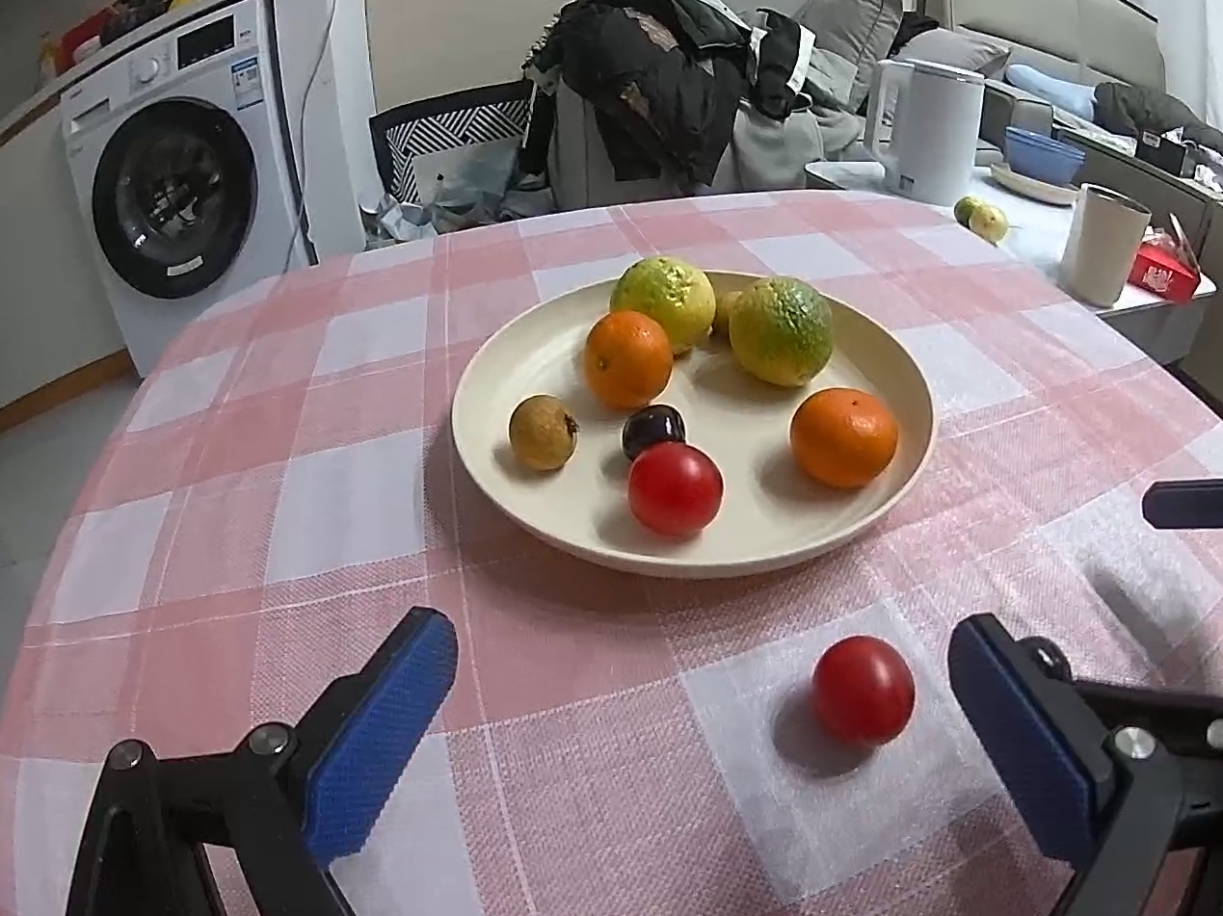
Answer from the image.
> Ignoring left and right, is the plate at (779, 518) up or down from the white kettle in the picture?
down
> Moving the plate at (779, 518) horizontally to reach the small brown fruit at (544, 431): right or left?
left
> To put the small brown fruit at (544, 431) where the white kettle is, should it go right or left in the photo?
right
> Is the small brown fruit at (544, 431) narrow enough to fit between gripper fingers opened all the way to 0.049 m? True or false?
true
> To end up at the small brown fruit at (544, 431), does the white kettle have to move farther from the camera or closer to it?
closer
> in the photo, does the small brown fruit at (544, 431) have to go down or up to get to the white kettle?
up
